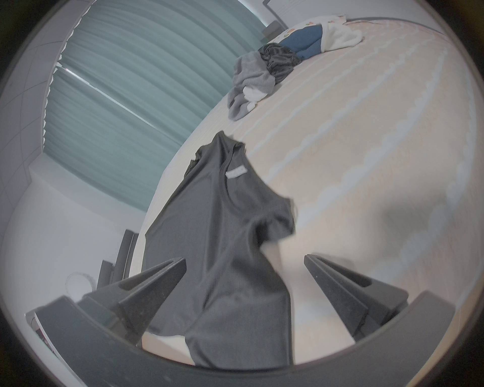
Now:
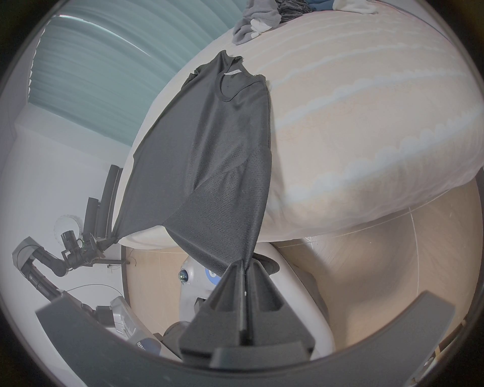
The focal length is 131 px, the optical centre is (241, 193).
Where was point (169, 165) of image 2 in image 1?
[181, 292]
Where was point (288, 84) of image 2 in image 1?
[327, 222]
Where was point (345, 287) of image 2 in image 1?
out of view
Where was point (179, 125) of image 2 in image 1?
[185, 237]
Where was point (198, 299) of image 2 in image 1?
out of view
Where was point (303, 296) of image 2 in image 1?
out of view
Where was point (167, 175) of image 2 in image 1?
[180, 303]
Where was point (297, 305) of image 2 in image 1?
out of view
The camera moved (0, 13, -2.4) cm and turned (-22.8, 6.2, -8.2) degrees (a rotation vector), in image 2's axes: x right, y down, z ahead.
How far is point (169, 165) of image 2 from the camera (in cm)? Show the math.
In image 1: (181, 292)
Lens distortion: too large to triangulate
Depth by eye ≈ 24.1 cm
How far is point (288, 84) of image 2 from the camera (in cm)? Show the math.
In image 1: (327, 222)
Lens distortion: too large to triangulate
Depth by eye ≈ 13.0 cm
